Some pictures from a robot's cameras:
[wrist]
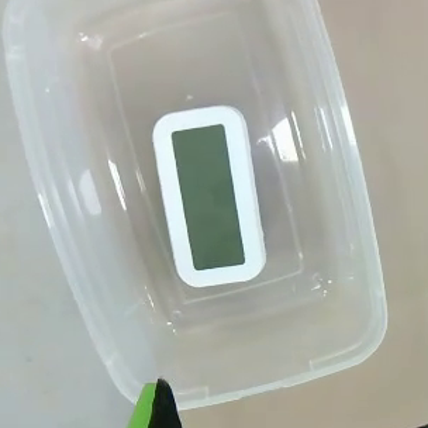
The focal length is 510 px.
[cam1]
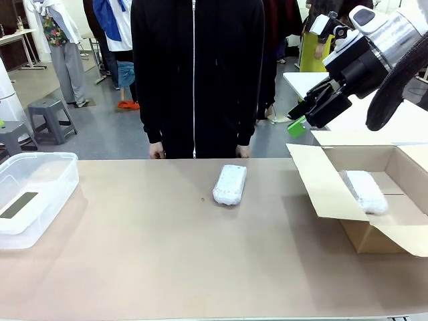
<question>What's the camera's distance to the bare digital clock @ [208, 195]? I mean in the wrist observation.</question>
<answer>Roughly 0.378 m</answer>
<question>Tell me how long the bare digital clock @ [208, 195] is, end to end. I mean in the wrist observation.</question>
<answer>Roughly 0.136 m</answer>
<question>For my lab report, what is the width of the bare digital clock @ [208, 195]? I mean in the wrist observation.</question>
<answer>Roughly 0.071 m</answer>
